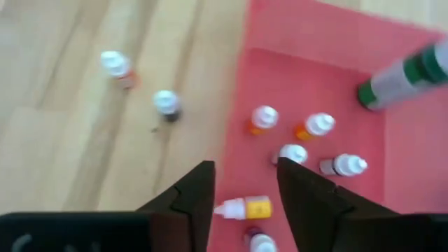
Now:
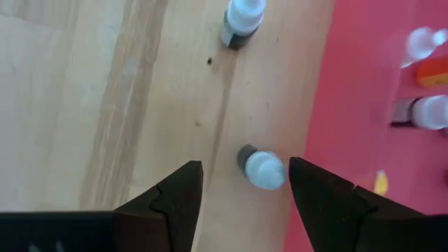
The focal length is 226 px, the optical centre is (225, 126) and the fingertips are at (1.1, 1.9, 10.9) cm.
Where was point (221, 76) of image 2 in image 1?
[162, 140]
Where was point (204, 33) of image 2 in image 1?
[152, 113]
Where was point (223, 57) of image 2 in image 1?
[163, 127]
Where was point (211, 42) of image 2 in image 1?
[156, 118]
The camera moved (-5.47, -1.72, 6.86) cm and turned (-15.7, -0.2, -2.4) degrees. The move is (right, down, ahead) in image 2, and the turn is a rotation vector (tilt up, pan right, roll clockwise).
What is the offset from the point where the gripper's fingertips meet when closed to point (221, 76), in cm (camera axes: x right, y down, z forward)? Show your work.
In image 1: (162, 140)
Lens distortion: small
Corrected for the turn = (162, 140) rotated by (15.7, 0.2, 2.4) degrees = (162, 75)
Disparity in x = 162 - 221 = -59 px
Pixels from centre = 162 - 225 = -63 px
Depth = (focal length · move right - pixels from centre · move ahead) / disparity = (226 · (-5.47) - (-63) · 6.86) / (-59) = (-1236.22 - (-432.18)) / (-59) = -804.04 / (-59) = 13.6 cm
Right of the camera = (x - centre x) · depth / focal length = (221 - 225) · 13.6 / 226 = -0.2 cm
Down from the camera = (y - centre y) · depth / focal length = (76 - 126) · 13.6 / 226 = -3.0 cm
Offset = (right, down, depth) - fingertips = (-0.2, -3.0, 13.6) - (1.1, 1.9, 10.9) = (-1.3, -4.9, 2.7) cm
Between the fingers? no
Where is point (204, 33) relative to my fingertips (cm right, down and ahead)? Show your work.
In image 1: (152, 113)
Lens distortion: small
Corrected for the turn = (152, 113) rotated by (15.7, 0.2, 2.4) degrees = (151, 45)
Disparity in x = 151 - 204 = -53 px
Pixels from centre = 151 - 225 = -74 px
Depth = (focal length · move right - pixels from centre · move ahead) / disparity = (226 · (-5.47) - (-74) · 6.86) / (-53) = (-1236.22 - (-507.64)) / (-53) = -728.58 / (-53) = 13.7 cm
Right of the camera = (x - centre x) · depth / focal length = (204 - 225) · 13.7 / 226 = -1.3 cm
Down from the camera = (y - centre y) · depth / focal length = (33 - 126) · 13.7 / 226 = -5.6 cm
Offset = (right, down, depth) - fingertips = (-1.3, -5.6, 13.7) - (1.1, 1.9, 10.9) = (-2.4, -7.5, 2.8) cm
Between the fingers? no
